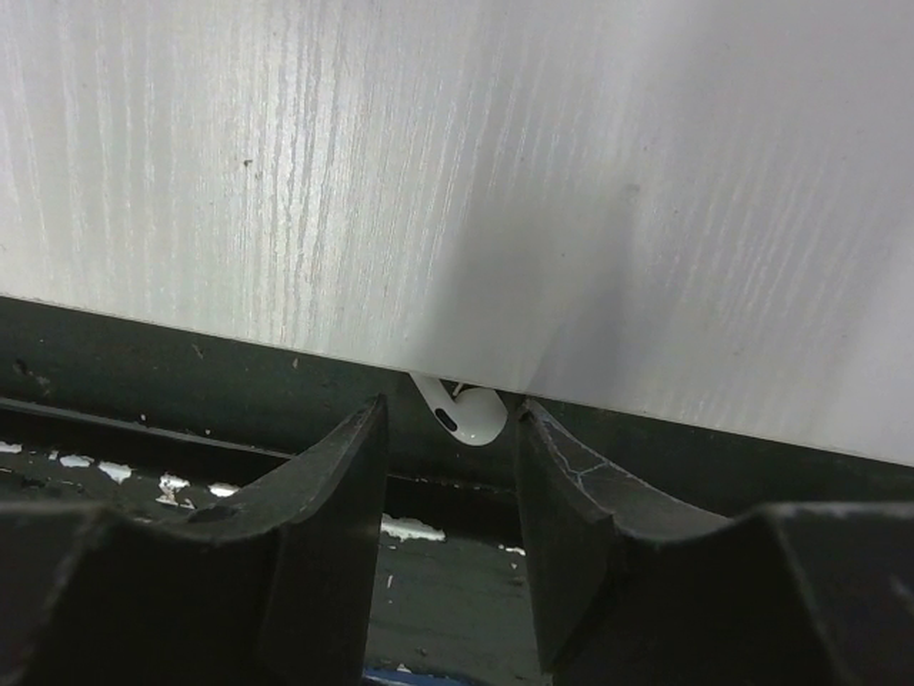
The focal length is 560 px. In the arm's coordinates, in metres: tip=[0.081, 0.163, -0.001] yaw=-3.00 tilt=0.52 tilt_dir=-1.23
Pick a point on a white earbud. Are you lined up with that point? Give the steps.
White earbud: pixel (474, 415)
Spot straight below the gripper: (450, 406)
Offset right in the image ~ 0.007 m
Offset up in the image ~ -0.002 m
Image right, in the arm's axes = (cos(yaw), sin(yaw)) = (cos(-3.00), sin(-3.00)) = (-0.990, -0.141)
Image up, in the arm's axes = (-sin(yaw), cos(yaw)) = (0.141, -0.990)
Move = offset right * image right + offset up * image up = 0.007 * (-0.990, -0.141) + (-0.002) * (0.141, -0.990) = (-0.007, 0.001) m
New position = tip + move = (0.081, 0.163) + (-0.007, 0.001) = (0.074, 0.164) m
Distance to move = sqrt((-0.007)**2 + 0.001**2) = 0.007 m
Lined up (within 0.02 m)? 0.007 < 0.02, so yes
